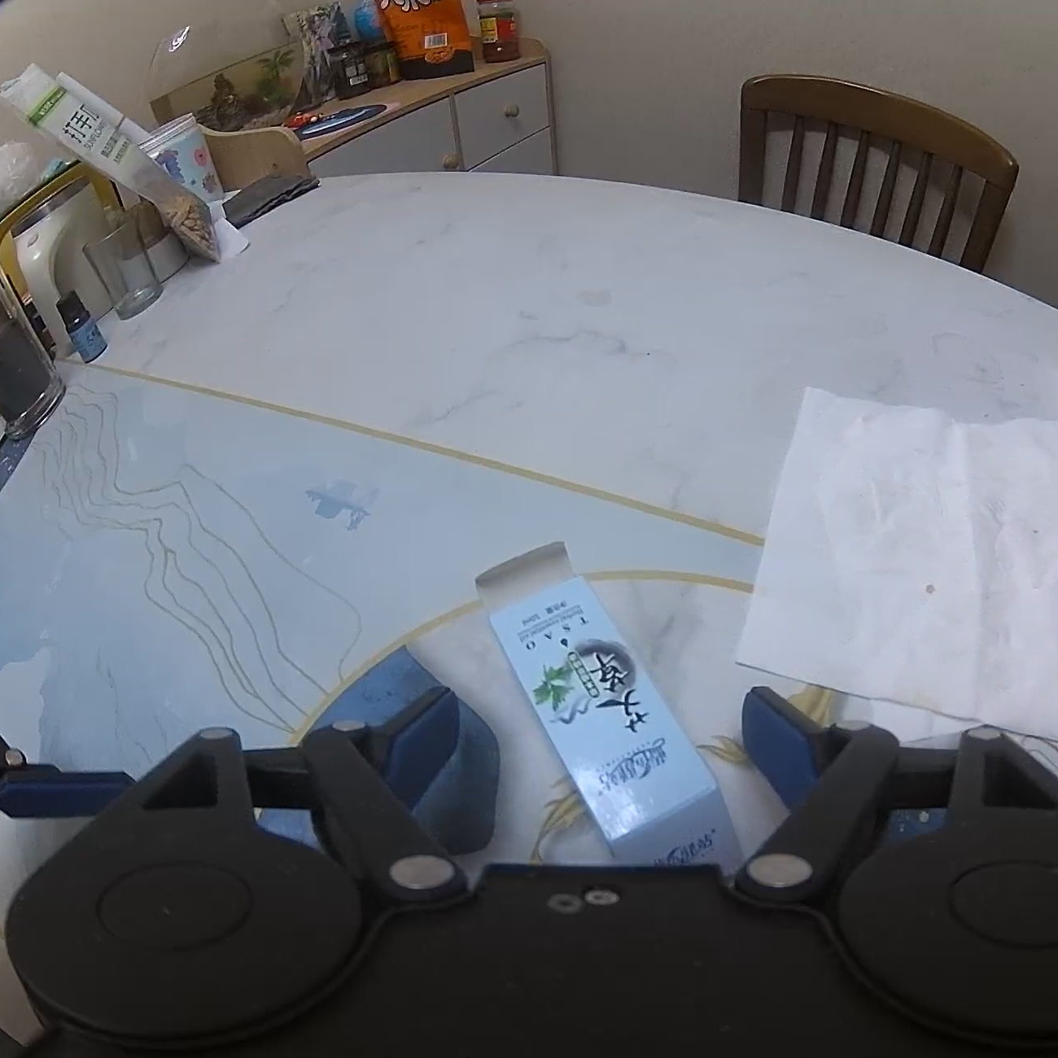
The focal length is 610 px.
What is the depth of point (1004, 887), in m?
0.046
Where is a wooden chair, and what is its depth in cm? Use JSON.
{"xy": [888, 120], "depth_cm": 67.4}
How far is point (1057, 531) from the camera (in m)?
0.208
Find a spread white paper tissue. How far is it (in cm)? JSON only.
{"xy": [950, 562], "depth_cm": 20.2}
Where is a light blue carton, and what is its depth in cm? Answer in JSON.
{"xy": [613, 729], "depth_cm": 14.4}
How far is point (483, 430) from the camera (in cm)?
25.2
